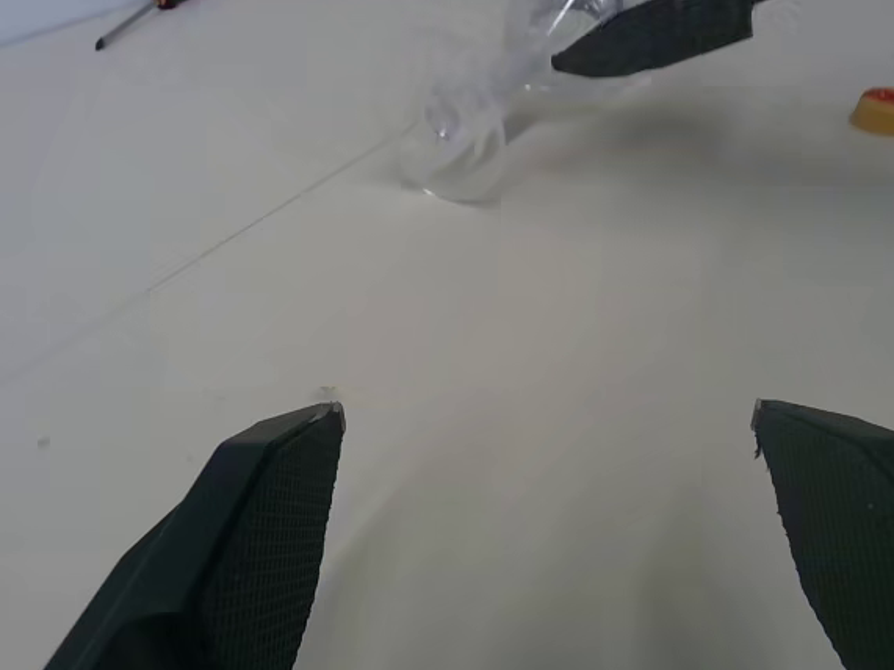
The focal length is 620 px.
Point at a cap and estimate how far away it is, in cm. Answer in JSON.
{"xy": [890, 111], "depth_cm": 29.1}
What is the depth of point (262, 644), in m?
0.07
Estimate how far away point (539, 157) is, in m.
0.30
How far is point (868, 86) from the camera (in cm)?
33.2
